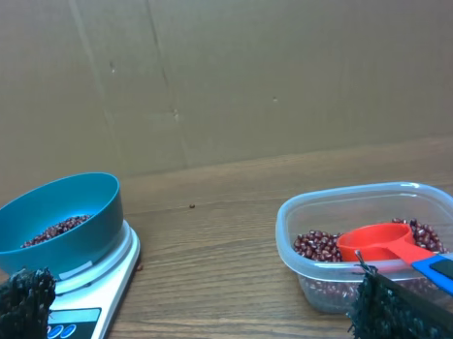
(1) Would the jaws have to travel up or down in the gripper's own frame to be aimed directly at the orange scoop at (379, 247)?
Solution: In the end effector's frame, the vertical direction toward the orange scoop at (379, 247) is down.
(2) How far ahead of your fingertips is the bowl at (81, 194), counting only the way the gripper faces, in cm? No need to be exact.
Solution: Depth-wise, along the approach, the bowl at (81, 194) lies in front of the fingers by 33 cm.
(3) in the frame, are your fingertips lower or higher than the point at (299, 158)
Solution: The fingertips are lower in the frame.
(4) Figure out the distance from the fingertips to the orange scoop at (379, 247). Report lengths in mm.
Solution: The gap from the gripper tips to the orange scoop at (379, 247) is around 216 mm.
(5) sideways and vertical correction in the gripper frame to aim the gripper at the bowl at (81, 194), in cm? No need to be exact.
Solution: To center the bowl at (81, 194) on the tool axis, the gripper moves 18 cm left and 14 cm down.
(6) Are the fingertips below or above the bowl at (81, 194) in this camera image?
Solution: The fingertips appear below the bowl at (81, 194) in the camera image.
